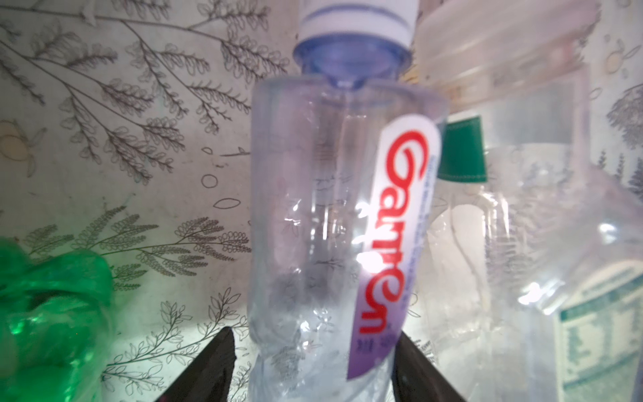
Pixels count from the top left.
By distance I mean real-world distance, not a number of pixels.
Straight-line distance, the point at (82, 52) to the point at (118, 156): 0.034 metres.
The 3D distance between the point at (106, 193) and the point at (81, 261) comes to 0.026 metres.
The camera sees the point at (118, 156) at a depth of 0.089 metres.
